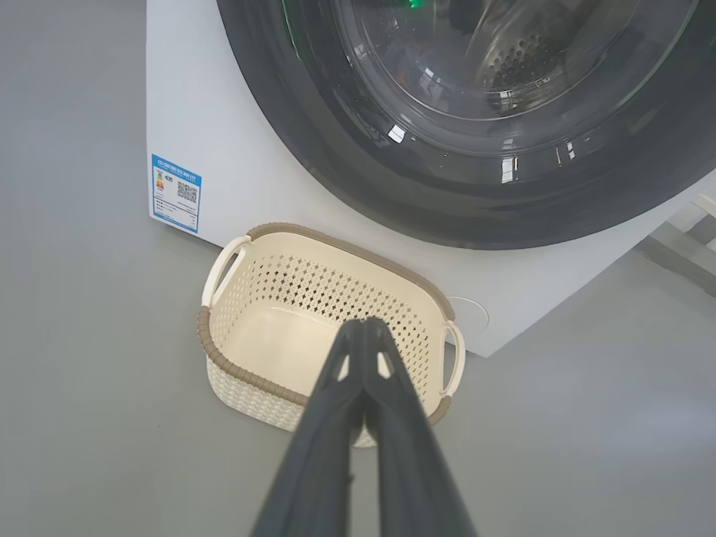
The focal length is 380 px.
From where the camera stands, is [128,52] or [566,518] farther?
[128,52]

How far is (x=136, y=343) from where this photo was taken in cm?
44.5

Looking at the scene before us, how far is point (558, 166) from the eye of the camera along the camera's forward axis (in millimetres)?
346

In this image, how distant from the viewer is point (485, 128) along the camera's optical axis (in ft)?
1.198

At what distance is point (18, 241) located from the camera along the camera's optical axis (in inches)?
18.39

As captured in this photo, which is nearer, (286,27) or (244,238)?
(286,27)

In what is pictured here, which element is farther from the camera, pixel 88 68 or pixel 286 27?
pixel 88 68

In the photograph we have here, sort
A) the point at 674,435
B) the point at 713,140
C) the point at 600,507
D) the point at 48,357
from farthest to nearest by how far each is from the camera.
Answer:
the point at 674,435 → the point at 600,507 → the point at 48,357 → the point at 713,140

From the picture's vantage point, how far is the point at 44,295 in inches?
17.30

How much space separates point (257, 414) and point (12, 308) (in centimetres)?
29.5

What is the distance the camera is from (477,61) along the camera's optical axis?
0.330 metres

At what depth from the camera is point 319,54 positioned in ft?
1.102

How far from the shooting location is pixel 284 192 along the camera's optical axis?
0.461 metres

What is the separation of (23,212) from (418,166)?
0.517m

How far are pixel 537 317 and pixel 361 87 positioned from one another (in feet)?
1.272

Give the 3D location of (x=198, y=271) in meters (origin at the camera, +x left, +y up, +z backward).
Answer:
(0.225, -0.005, -0.538)

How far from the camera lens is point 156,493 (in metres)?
0.360

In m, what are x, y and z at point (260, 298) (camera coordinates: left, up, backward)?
(0.135, -0.043, -0.527)

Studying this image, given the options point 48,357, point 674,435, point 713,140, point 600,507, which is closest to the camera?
point 713,140

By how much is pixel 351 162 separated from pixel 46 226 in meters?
0.420

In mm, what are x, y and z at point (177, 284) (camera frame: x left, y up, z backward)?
(243, -23, -514)

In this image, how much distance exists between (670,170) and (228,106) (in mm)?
427

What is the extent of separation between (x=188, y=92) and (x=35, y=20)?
67.0 cm
